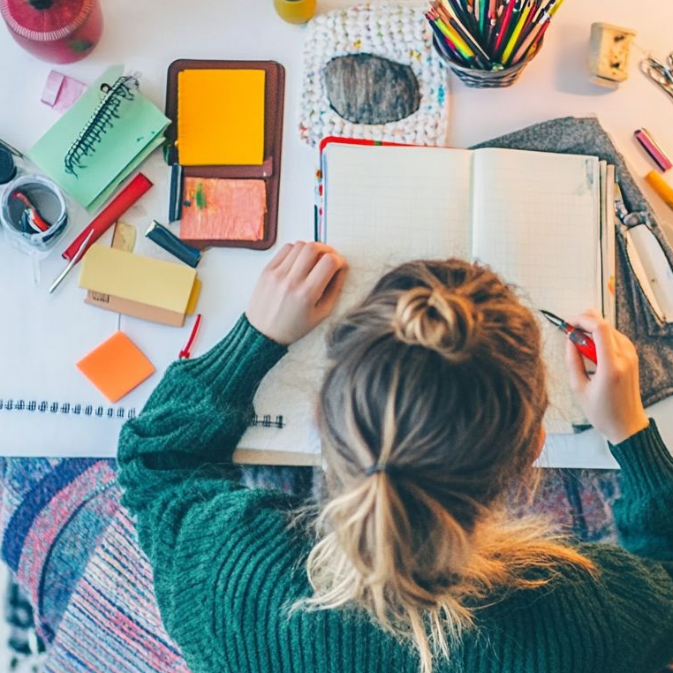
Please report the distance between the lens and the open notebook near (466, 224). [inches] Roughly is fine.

62 in.

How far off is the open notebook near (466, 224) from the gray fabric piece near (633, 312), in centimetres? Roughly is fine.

21 cm.

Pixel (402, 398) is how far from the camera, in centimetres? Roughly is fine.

126 cm.

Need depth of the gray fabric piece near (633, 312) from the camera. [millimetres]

1590 mm.

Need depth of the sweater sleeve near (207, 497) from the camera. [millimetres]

1470 mm.

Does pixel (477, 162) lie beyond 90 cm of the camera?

Yes.

